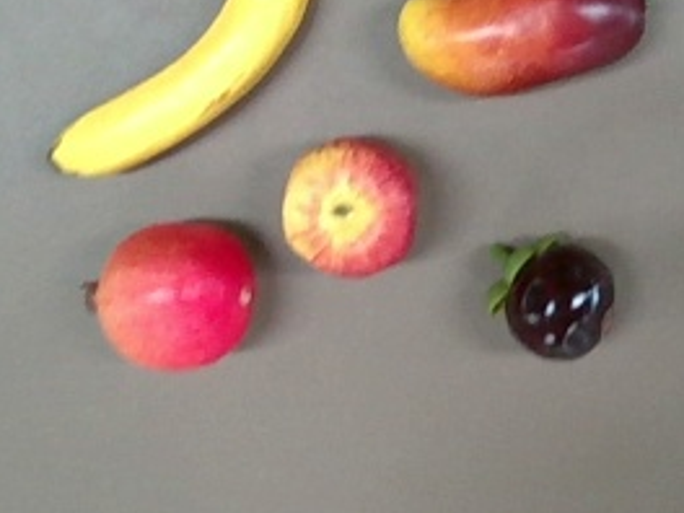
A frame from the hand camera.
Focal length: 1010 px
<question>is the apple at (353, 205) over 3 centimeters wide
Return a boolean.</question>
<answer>True</answer>
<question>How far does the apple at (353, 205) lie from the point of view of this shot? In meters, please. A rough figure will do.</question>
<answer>It's roughly 0.49 meters from the lens.</answer>
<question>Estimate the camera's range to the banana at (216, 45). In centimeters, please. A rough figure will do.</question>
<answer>That's 51 centimeters.</answer>
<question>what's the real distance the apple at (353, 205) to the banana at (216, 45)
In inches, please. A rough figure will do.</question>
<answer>I get 4 inches.</answer>
